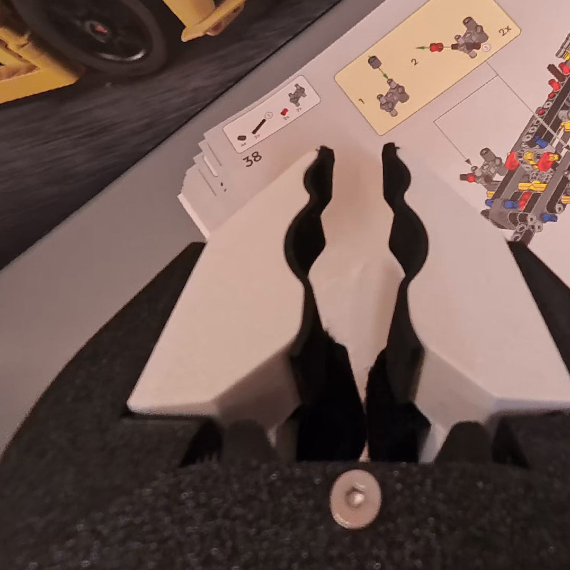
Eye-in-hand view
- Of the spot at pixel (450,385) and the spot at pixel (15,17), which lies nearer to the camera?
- the spot at pixel (450,385)
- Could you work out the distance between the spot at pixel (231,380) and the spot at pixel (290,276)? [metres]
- Estimated: 0.024 m.
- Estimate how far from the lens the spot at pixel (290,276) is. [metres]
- 0.089 m, roughly.
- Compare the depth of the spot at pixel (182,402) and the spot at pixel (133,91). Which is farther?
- The spot at pixel (133,91), by depth.
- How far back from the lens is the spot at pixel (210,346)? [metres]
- Maybe 0.079 m.
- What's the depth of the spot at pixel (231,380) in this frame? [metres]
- About 0.073 m from the camera.
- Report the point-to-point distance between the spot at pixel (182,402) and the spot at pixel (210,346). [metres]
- Roughly 0.010 m in a straight line.
